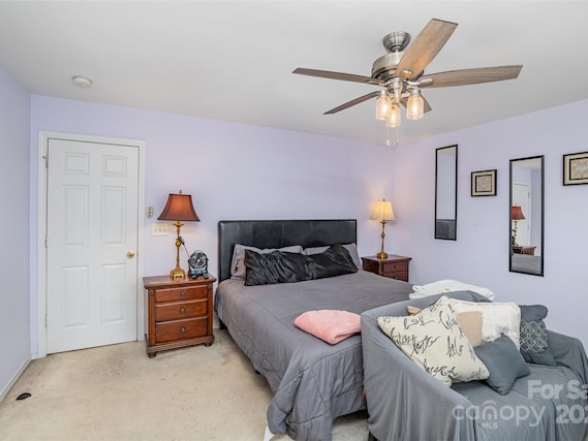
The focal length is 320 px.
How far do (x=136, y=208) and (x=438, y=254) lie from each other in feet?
12.2

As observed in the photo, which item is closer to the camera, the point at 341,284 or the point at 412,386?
the point at 412,386

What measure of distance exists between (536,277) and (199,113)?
392 cm

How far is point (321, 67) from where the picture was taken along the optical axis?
234cm

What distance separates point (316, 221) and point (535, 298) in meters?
2.53

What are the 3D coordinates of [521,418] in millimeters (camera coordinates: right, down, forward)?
(1036, 903, 1437)

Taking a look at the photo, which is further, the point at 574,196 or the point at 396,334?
the point at 574,196

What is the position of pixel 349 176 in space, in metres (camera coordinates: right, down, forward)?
(0.81, -0.64, 4.63)

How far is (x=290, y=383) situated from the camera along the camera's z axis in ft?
5.91

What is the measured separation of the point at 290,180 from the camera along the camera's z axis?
419cm

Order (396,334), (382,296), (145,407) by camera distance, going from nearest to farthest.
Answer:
(396,334) < (145,407) < (382,296)

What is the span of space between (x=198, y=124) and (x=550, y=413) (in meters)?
3.72

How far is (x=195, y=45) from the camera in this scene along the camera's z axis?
2095 mm

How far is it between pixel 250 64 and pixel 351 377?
2195 millimetres

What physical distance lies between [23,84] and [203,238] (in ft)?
6.66

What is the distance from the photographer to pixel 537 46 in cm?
200

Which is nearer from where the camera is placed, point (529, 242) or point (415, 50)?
point (415, 50)

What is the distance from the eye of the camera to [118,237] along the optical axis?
131 inches

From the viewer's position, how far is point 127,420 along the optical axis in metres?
2.12

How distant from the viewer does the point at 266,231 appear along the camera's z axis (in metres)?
3.89

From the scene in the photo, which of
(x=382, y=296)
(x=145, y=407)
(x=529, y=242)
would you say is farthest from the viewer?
(x=529, y=242)

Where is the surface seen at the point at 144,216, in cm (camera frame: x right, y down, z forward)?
(-156, -4, 342)

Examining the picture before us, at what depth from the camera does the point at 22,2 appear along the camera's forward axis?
1733 mm
